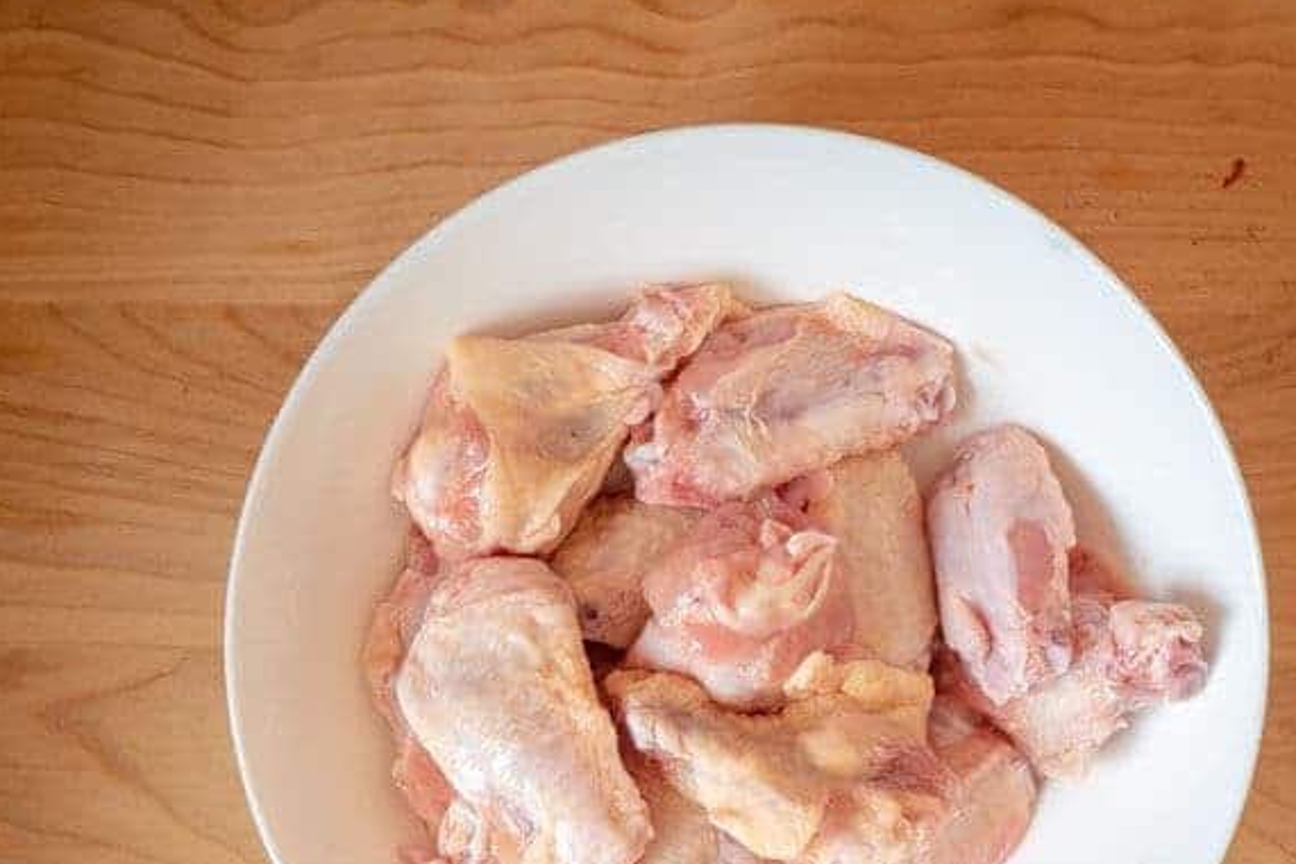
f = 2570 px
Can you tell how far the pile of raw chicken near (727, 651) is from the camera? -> 58.8 cm
